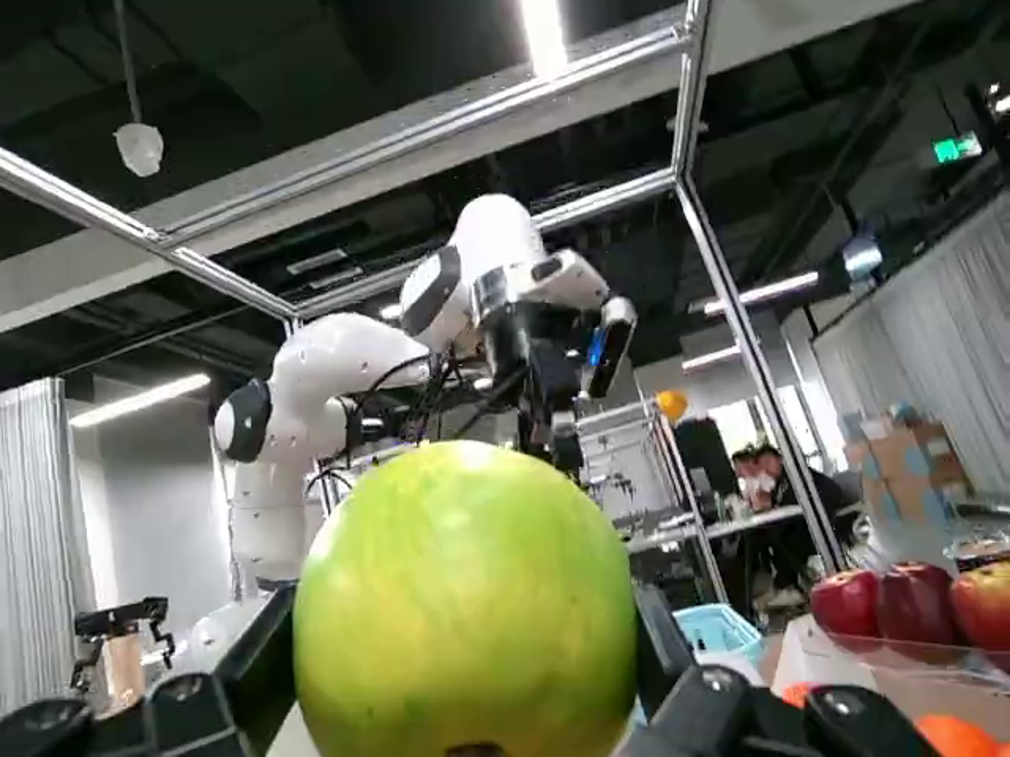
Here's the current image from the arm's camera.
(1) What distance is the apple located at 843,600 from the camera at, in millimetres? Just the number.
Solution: 599
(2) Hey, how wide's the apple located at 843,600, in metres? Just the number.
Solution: 0.064
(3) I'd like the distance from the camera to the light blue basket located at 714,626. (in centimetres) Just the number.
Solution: 96.0
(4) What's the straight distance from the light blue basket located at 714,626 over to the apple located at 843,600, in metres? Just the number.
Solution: 0.399
